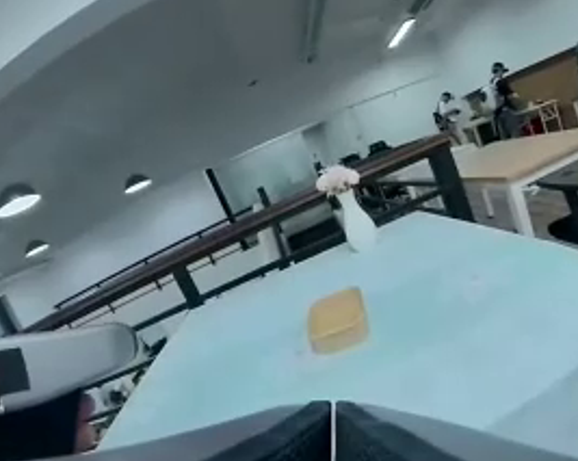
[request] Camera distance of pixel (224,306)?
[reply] 115.2 cm, roughly.
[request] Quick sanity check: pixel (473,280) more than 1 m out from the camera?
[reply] no
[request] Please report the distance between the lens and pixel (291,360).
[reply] Pixel (291,360) sits about 59.0 cm away.
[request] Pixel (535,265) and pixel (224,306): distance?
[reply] 96.8 cm
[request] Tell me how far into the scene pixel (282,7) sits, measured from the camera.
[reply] Approximately 419.5 cm.
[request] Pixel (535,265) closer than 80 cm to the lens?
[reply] yes
